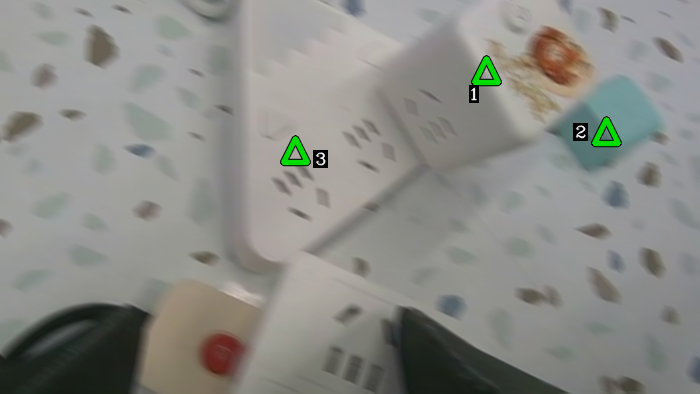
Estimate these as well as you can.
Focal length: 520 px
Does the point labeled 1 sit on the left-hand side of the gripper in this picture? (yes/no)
No
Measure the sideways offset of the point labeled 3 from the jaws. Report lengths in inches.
Right: 0.3 inches
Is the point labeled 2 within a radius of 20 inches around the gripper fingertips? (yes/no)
Yes
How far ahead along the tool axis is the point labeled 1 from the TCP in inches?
3.4 inches
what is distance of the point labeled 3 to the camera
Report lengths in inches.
9.0 inches
